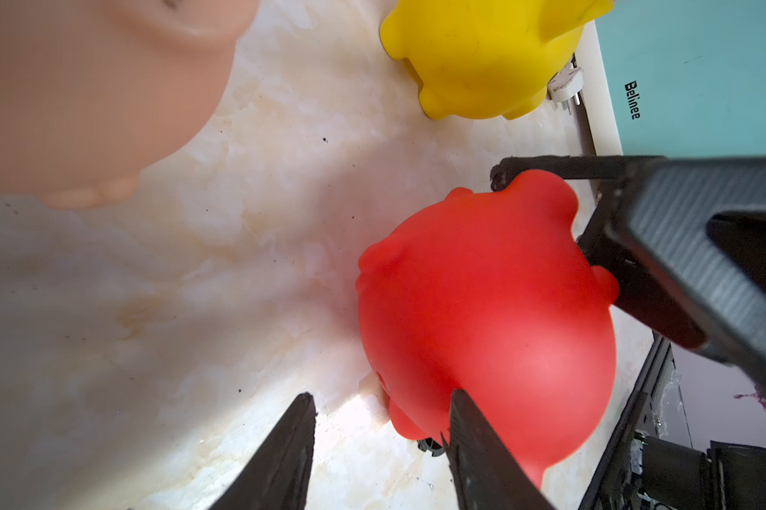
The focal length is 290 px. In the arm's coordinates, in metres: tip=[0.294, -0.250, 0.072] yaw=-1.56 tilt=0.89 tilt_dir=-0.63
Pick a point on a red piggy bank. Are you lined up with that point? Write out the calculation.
Red piggy bank: at (486, 299)
Spot straight below the gripper: (304, 375)
Offset right in the picture ≈ 0.023 m
Offset up in the picture ≈ 0.033 m
Picture right, in the arm's axes = (cos(yaw), sin(yaw)) = (cos(-1.56), sin(-1.56)) = (0.011, -1.000)
Picture up, in the arm's axes = (-sin(yaw), cos(yaw)) = (1.000, 0.011)
Move = offset right × picture right + offset up × picture up = 0.023 × (0.011, -1.000) + 0.033 × (1.000, 0.011) = (0.033, -0.023) m
Target = tip + move = (0.294, -0.250) + (0.033, -0.023) = (0.327, -0.273) m
Length of the move = √(0.033² + (-0.023)²) = 0.040 m
Lined up (within 0.02 m)? 0.040 ≥ 0.02, so no
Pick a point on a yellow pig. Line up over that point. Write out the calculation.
Yellow pig: at (486, 48)
Spot straight below the gripper: (304, 375)
Offset right in the picture ≈ 0.069 m
Offset up in the picture ≈ 0.161 m
Picture right, in the arm's axes = (cos(yaw), sin(yaw)) = (cos(-1.56), sin(-1.56)) = (0.011, -1.000)
Picture up, in the arm's axes = (-sin(yaw), cos(yaw)) = (1.000, 0.011)
Move = offset right × picture right + offset up × picture up = 0.069 × (0.011, -1.000) + 0.161 × (1.000, 0.011) = (0.162, -0.067) m
Target = tip + move = (0.294, -0.250) + (0.162, -0.067) = (0.456, -0.317) m
Length of the move = √(0.162² + (-0.067)²) = 0.175 m
Lined up before the move (within 0.02 m)? 0.175 ≥ 0.02, so no
